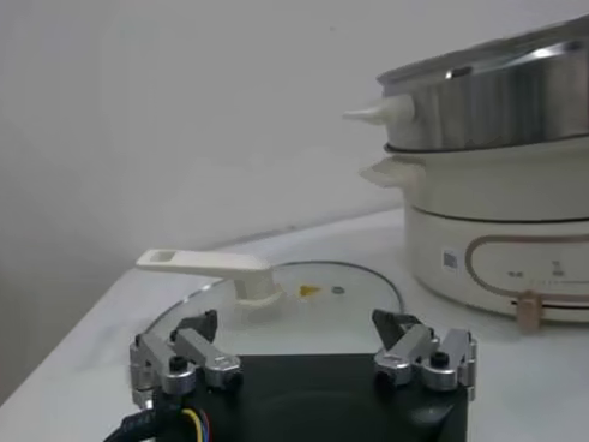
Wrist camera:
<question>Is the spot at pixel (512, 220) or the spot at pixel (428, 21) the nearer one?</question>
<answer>The spot at pixel (512, 220)</answer>
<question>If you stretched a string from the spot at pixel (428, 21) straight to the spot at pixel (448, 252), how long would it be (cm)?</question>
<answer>48.6 cm</answer>
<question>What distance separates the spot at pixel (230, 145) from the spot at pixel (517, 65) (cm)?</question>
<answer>50.7 cm</answer>
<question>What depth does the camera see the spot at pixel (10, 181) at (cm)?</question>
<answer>70.3 cm</answer>
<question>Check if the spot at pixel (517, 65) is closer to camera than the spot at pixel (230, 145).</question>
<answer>Yes</answer>
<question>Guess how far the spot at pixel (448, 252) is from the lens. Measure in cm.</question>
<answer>35.8 cm</answer>
